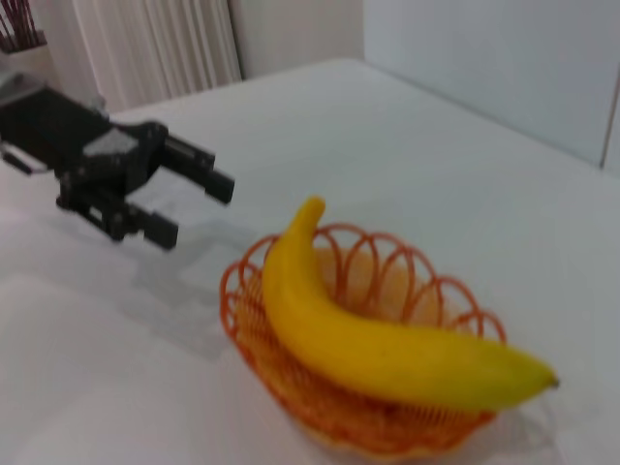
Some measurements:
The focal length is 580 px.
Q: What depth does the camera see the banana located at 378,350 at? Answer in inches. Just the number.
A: 11
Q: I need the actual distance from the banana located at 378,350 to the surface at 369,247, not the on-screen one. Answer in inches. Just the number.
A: 6
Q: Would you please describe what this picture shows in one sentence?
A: A yellow banana rests in an orange-red woven basket on a white table, with a black robotic gripper reaching in from the left.
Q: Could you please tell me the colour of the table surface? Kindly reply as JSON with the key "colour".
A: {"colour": "white"}
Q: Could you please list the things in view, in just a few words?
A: Banana, basket, black gripper, white table, curtain
